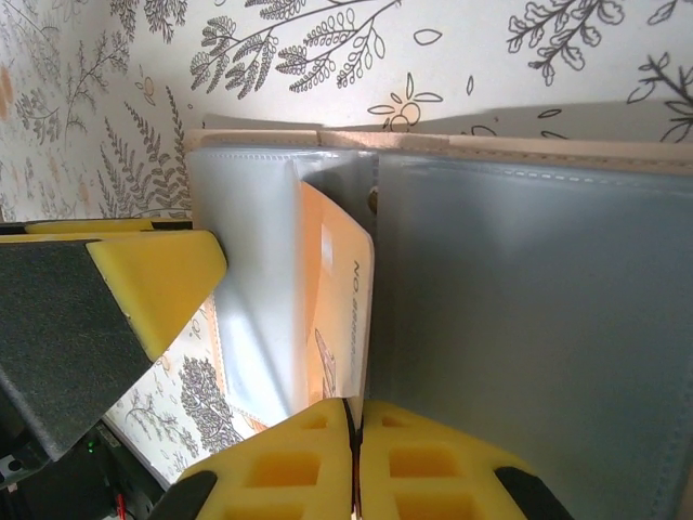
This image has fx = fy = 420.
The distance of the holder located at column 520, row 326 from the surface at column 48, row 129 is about 32.9 centimetres.
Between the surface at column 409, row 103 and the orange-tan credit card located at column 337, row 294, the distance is 4.6 centimetres.
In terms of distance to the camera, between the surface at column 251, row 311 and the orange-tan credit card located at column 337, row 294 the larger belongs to the surface at column 251, row 311.
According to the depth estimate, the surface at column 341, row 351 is 9.6 centimetres from the camera.
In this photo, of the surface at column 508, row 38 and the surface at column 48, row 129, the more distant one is the surface at column 48, row 129.
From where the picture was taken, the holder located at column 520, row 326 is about 8.2 centimetres away.
